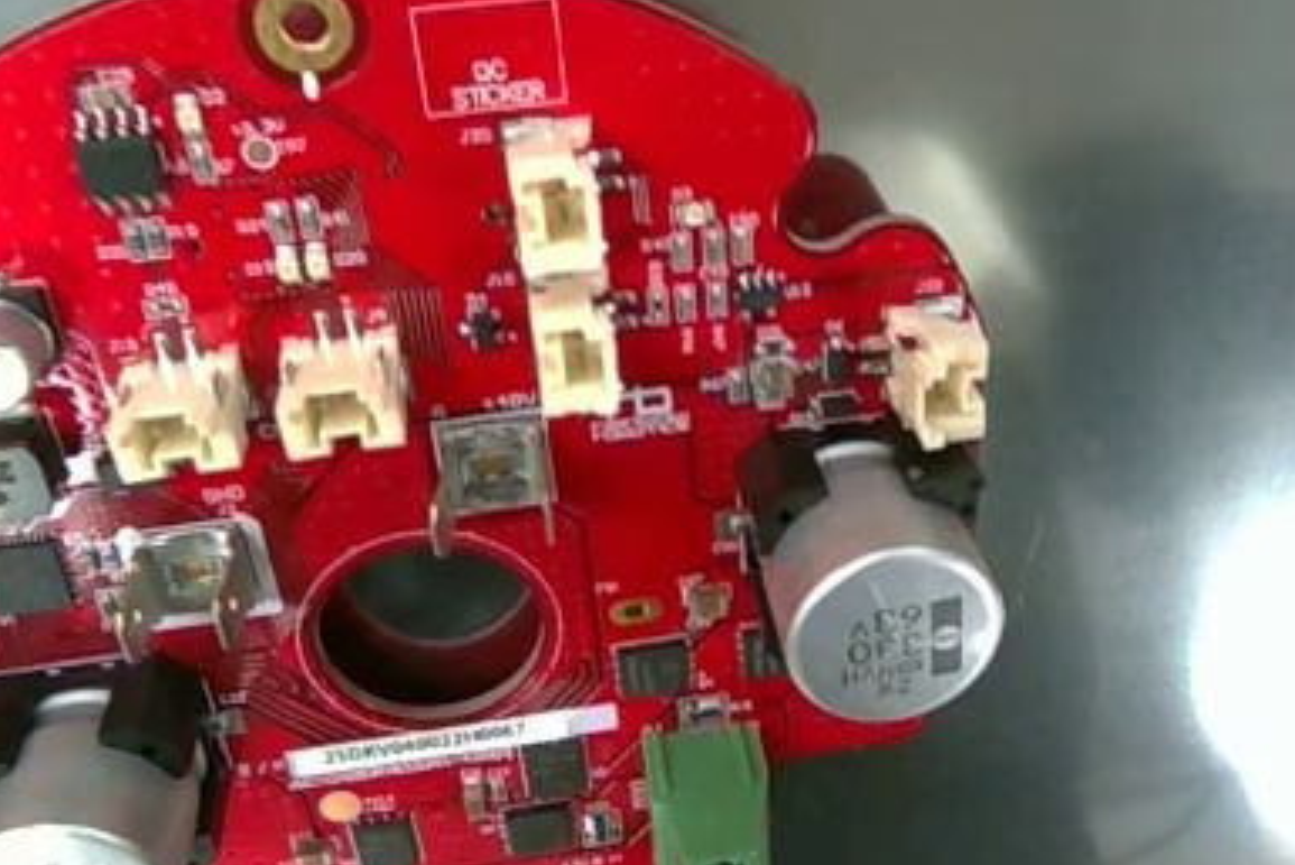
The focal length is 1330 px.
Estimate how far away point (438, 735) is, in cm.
11.2
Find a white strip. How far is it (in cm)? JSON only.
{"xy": [465, 742], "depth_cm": 11.3}
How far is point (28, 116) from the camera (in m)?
0.083
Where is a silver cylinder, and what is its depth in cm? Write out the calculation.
Location: (876, 600)
Opposite edges: (794, 523), (965, 685)
Apparent span = sqrt((965 - 794)^2 + (685 - 523)^2) = 236 px
Physical span: about 1.7 cm
Distance = focal length * physical span / apparent span = 1330 * 1.7 / 236 = 9.6 cm
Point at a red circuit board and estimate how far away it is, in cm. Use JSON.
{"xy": [724, 294], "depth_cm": 9.6}
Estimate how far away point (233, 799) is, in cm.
11.2
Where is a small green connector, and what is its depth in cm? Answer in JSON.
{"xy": [708, 809], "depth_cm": 11.0}
